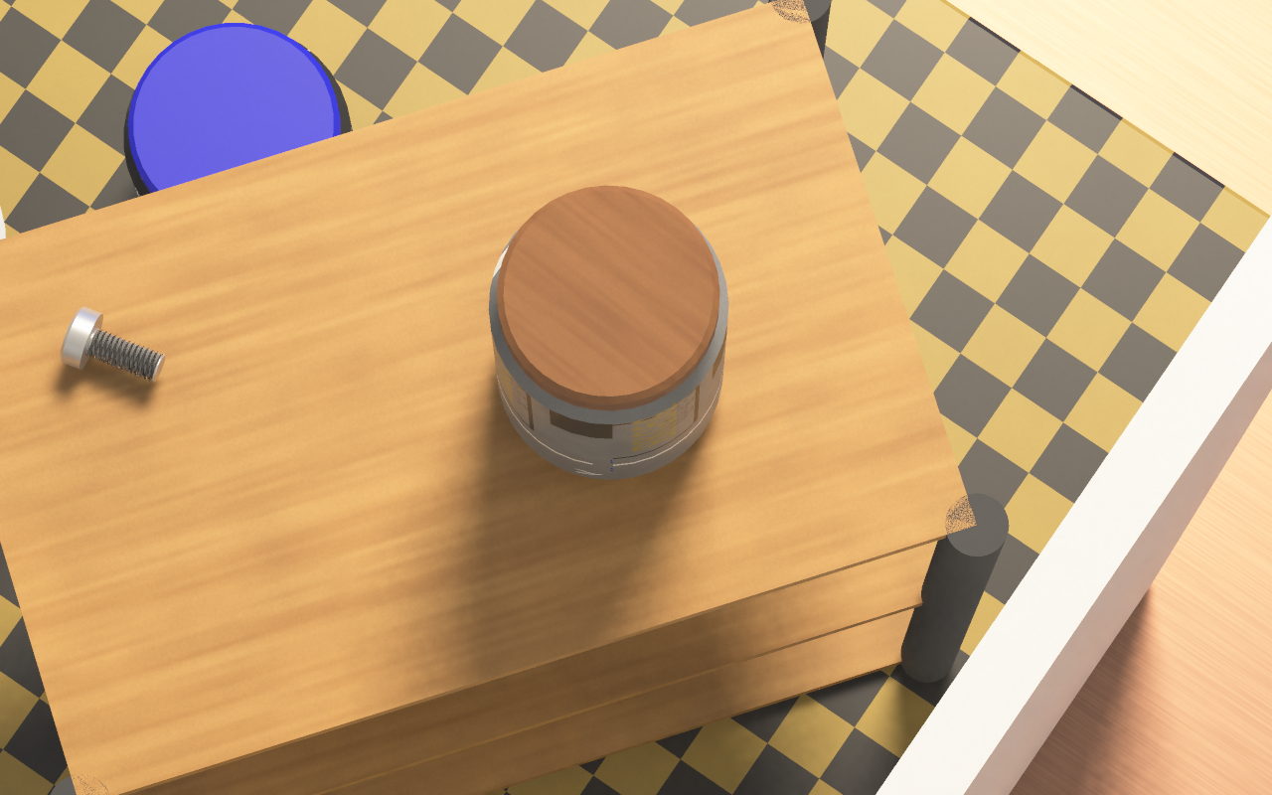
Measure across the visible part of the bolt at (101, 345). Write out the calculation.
Real span ~ 3.2 cm
Edge pixels: (66, 332), (161, 368)
Apparent span = sqrt((161 - 66)**2 + (368 - 332)**2) = 102 px
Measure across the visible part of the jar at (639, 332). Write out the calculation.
Real span ~ 7.0 cm
Edge pixels: (491, 332), (725, 332)
Apparent span = 725 - 491 = 234 px
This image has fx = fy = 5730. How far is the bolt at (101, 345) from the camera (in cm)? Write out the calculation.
Distance from the camera = focal length * real span / apparent span = 5730 * 3.2 / 102 = 179.8 cm
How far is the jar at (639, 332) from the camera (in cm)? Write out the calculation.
Distance from the camera = focal length * real span / apparent span = 5730 * 7.0 / 234 = 171.4 cm
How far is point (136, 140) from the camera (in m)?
2.031
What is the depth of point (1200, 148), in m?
3.051
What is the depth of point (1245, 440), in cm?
302.3
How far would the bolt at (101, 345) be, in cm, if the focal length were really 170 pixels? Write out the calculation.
Distance from the camera = focal length * real span / apparent span = 170 * 3.2 / 102 = 5.3 cm
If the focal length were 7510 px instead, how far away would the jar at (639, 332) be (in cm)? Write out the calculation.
Distance from the camera = focal length * real span / apparent span = 7510 * 7.0 / 234 = 224.7 cm
